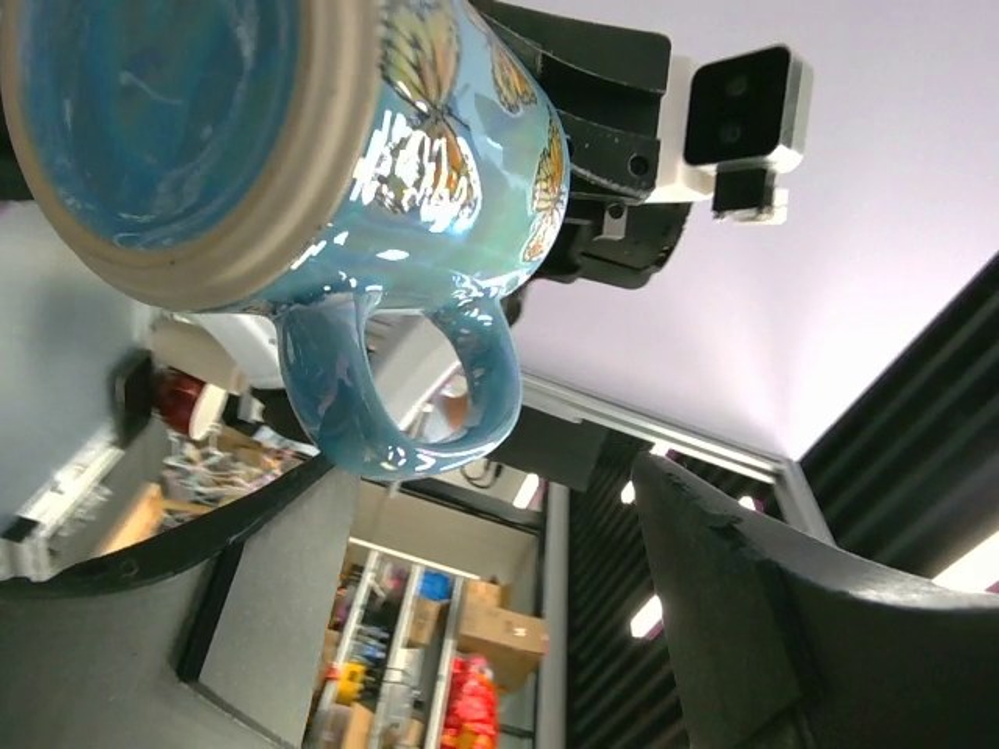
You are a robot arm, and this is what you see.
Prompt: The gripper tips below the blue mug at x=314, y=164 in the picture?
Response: Yes.

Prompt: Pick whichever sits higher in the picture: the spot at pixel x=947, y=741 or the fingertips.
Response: In the picture, the fingertips appear higher than the spot at pixel x=947, y=741.

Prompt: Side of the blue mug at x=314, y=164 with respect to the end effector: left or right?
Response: Confirmed: left.

